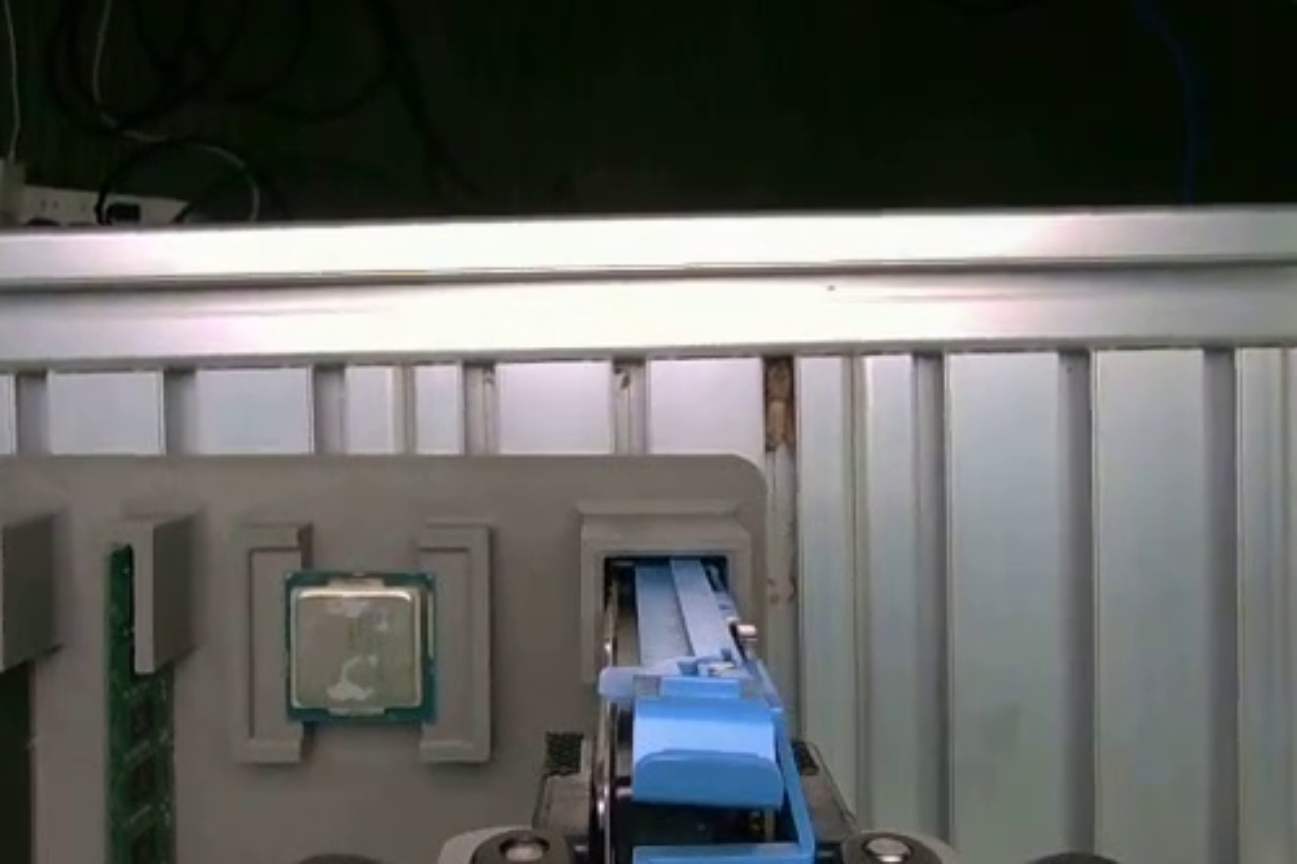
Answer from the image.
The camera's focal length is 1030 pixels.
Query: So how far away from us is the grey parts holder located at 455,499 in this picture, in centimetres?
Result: I'd estimate 26.2 cm.
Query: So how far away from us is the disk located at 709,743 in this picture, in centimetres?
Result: I'd estimate 12.8 cm.
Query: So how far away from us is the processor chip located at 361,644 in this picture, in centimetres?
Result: I'd estimate 25.1 cm.
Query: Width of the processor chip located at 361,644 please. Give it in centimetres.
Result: I'd say 3.7 cm.
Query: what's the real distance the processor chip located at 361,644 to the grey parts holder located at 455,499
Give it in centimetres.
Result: Around 4.2 cm, point to point.
